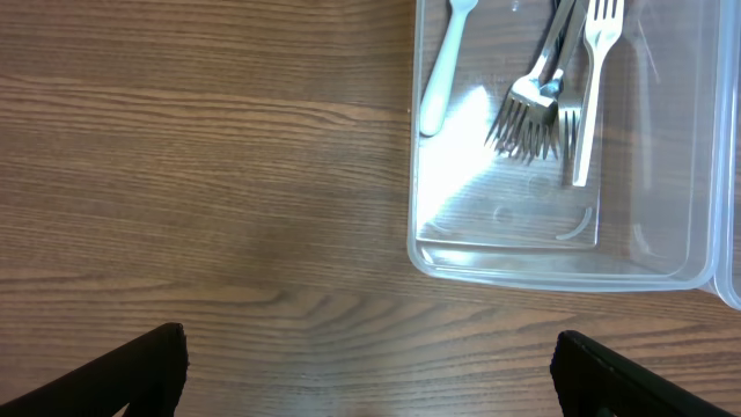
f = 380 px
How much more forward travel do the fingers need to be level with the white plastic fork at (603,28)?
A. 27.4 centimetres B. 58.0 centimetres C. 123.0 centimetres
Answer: A
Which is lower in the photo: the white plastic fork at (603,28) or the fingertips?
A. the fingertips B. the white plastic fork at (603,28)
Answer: A
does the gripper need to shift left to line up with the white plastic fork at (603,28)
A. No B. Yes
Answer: A
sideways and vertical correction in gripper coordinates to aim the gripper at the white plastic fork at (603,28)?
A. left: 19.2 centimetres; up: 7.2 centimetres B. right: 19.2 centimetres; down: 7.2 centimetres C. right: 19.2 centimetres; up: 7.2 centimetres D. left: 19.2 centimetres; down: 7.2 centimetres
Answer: C
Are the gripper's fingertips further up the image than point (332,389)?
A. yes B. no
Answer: A
